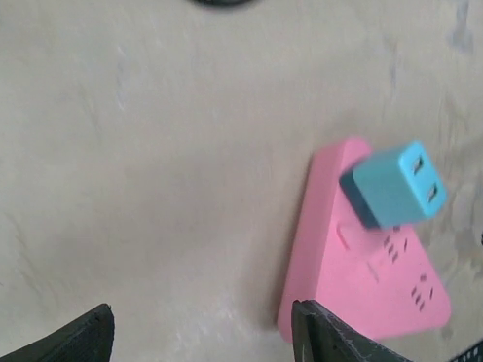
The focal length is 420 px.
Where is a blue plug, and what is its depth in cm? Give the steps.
Location: (392, 185)
Edges: (355, 209), (435, 169)
Apparent size = √((435 - 355)² + (209 - 169)²) = 89 px
Real size ≈ 4.9 cm
Distance from the camera = focal length × real size / apparent size = 420 × 4.9 / 89 = 23.1 cm
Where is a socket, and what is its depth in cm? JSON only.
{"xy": [360, 270], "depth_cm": 25.7}
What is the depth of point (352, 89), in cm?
30.0
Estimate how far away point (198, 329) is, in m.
0.260
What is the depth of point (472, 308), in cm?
35.2
